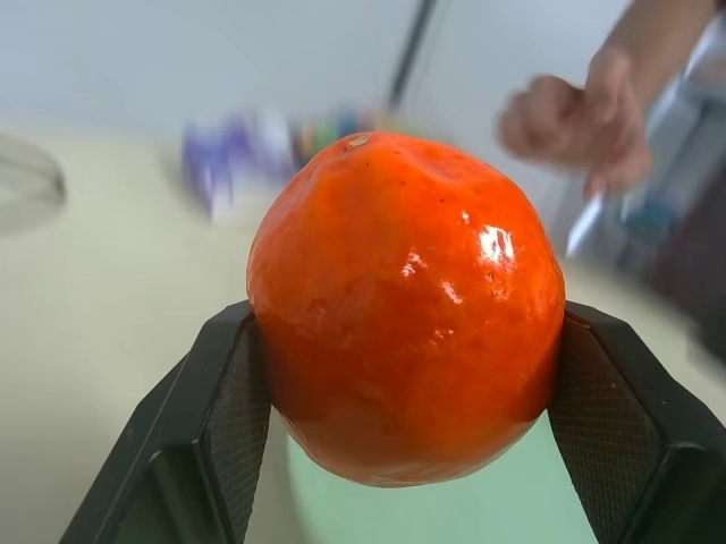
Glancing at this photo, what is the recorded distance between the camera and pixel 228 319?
0.274ft

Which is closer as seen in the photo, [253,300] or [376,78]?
[253,300]

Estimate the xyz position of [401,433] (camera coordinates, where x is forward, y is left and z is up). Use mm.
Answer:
(73, -6, -26)

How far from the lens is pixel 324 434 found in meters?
0.079

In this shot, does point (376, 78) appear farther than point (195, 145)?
Yes

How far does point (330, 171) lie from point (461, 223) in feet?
0.082

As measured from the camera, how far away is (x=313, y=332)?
2.89 inches

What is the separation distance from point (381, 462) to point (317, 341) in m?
0.025

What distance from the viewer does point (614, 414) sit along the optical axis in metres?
0.067

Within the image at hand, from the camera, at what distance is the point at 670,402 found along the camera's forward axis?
0.062 m

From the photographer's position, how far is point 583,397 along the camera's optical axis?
3.02 inches

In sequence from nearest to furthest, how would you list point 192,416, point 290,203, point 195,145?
1. point 192,416
2. point 290,203
3. point 195,145

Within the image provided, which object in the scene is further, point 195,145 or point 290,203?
point 195,145

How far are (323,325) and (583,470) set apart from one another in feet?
0.168

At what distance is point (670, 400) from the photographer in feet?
0.205

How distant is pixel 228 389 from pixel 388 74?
2.979 feet

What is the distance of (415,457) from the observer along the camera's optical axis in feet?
0.250

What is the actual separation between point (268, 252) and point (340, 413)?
3.1 centimetres

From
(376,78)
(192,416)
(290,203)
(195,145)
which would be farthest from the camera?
(376,78)

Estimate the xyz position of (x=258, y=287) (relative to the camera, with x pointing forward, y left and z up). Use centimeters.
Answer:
(8.2, 1.9, -0.2)

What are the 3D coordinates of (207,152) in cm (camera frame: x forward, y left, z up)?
(42.5, 14.8, 11.7)

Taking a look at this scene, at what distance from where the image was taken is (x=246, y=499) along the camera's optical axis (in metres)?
0.073

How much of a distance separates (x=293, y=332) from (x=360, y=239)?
20mm
